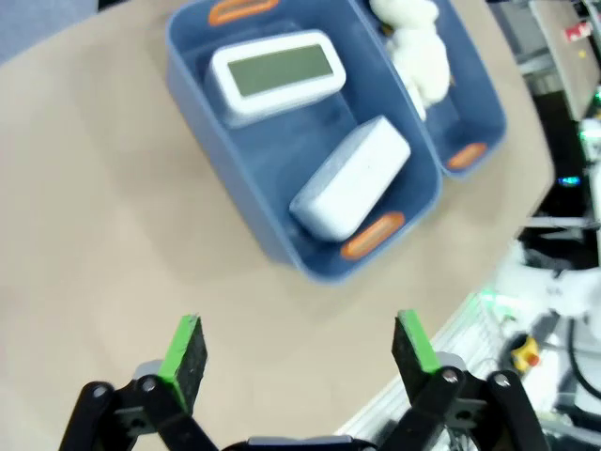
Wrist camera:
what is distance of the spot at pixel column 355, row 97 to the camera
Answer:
38.2 centimeters
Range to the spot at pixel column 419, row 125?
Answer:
33.5 centimeters
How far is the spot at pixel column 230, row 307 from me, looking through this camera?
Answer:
34.6 centimeters
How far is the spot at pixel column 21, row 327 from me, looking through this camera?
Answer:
24.4 centimeters
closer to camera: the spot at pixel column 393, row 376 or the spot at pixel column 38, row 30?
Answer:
the spot at pixel column 393, row 376
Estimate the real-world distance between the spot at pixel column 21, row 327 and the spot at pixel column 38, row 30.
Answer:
126.2 centimeters
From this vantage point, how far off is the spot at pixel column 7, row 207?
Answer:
24.1 centimeters
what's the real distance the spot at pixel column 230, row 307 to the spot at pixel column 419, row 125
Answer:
27.7 centimeters
